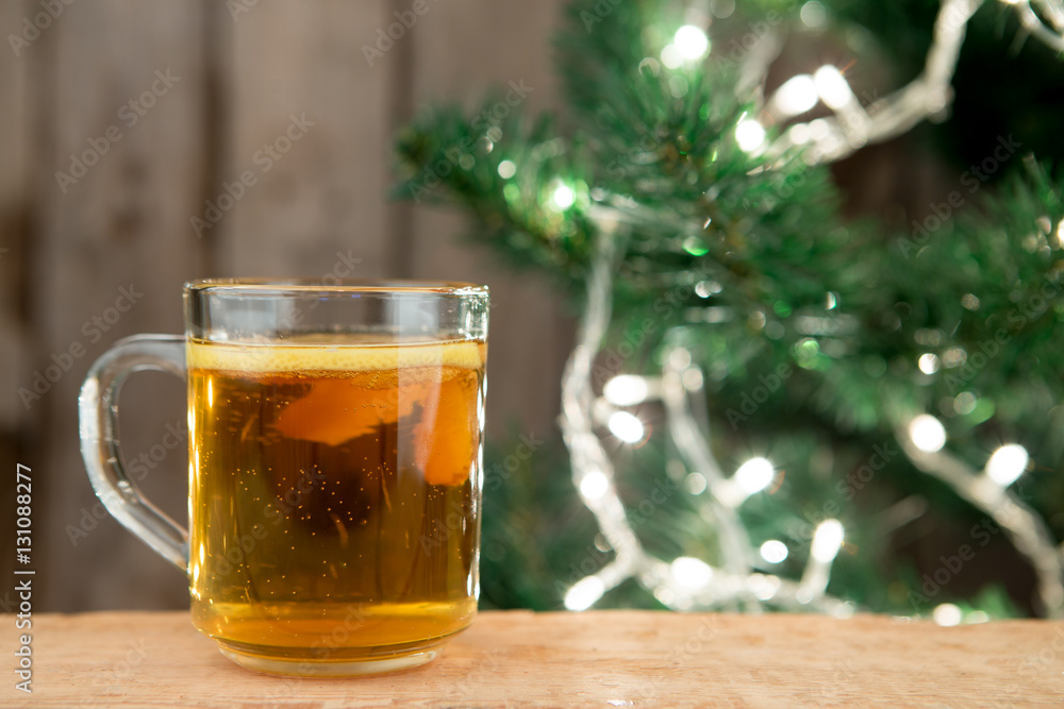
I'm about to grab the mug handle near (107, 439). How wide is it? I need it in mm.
33 millimeters
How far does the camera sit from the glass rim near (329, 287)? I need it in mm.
330 millimeters
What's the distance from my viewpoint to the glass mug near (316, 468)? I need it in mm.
319 millimeters
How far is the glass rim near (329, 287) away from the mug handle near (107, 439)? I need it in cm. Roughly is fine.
8 centimeters
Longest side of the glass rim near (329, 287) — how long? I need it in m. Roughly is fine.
0.08 meters
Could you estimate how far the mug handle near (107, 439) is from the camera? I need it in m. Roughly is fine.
0.35 meters
